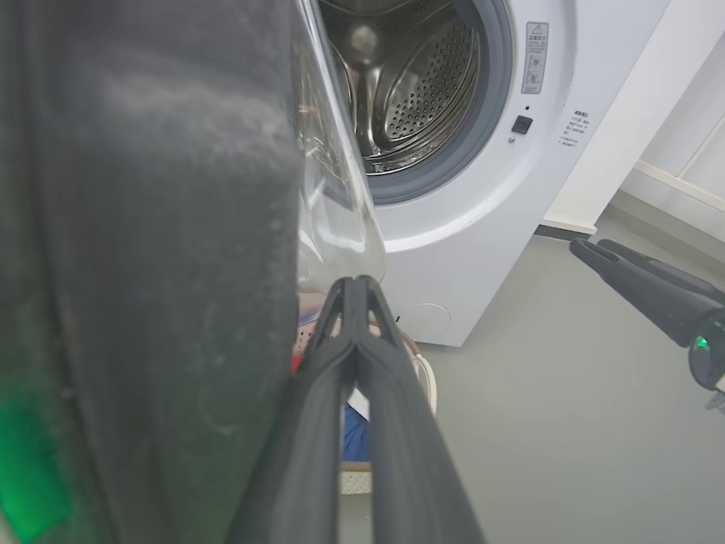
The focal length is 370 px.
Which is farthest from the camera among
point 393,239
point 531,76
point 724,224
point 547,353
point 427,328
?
point 724,224

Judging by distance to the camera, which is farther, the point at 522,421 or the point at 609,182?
the point at 609,182

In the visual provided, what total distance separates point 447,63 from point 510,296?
606mm

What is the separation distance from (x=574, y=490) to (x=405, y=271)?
475 millimetres

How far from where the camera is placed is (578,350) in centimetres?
89.1

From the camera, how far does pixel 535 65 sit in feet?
1.447

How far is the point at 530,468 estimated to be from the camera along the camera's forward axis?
2.078ft

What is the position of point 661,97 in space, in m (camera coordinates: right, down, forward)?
(0.888, -0.519, 1.028)

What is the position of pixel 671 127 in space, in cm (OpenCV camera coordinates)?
(133.0, -62.3, 149.5)

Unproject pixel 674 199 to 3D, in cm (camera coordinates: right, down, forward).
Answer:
(144.7, -33.5, 163.3)

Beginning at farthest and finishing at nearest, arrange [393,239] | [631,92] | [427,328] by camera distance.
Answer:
[631,92] > [427,328] > [393,239]

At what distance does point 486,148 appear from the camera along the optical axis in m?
0.513

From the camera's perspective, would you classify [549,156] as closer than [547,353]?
Yes

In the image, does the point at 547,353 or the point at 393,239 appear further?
the point at 547,353

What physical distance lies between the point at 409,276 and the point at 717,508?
2.367 ft

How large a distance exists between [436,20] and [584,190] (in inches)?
31.63

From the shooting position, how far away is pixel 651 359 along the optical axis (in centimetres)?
92.1

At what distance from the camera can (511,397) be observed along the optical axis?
74.2 centimetres

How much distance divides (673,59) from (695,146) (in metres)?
0.761

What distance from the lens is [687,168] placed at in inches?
60.22

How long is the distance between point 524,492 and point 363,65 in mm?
866

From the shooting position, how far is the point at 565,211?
1259mm

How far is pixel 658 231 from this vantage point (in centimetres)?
152.6
